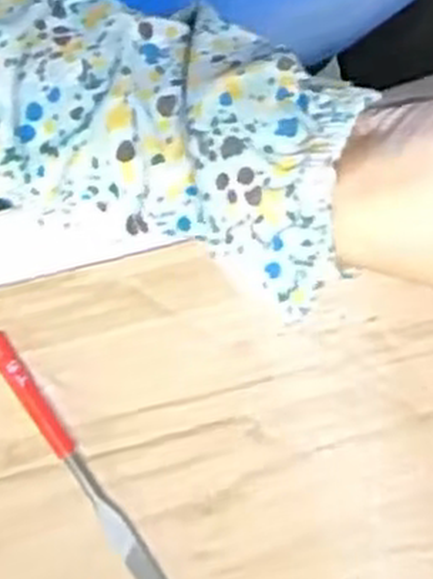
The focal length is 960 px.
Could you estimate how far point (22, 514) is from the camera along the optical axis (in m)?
0.432

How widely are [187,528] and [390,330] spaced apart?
0.120 metres

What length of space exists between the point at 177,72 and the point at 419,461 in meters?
0.235

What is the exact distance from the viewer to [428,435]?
0.424 meters

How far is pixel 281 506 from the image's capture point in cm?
42.4

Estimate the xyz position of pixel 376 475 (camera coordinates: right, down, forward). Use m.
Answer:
(0.069, 0.078, 0.425)

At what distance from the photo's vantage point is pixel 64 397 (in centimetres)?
42.7

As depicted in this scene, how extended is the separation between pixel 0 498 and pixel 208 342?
11.0cm

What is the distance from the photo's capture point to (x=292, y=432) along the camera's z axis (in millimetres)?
427

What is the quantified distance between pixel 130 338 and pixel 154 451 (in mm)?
48

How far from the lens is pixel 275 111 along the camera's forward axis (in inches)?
9.53

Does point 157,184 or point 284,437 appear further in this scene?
point 284,437

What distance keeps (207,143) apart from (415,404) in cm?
22.7

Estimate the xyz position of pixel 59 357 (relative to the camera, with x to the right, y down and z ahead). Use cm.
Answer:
(-6.8, 2.8, 42.8)

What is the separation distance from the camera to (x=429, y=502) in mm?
422

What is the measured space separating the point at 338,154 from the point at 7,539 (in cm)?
26.8

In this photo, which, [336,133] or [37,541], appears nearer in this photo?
[336,133]

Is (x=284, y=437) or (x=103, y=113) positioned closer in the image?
(x=103, y=113)

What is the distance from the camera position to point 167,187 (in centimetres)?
24.3

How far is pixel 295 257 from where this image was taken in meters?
0.237

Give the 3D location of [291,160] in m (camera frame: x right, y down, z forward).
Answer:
(0.019, -0.032, 0.236)
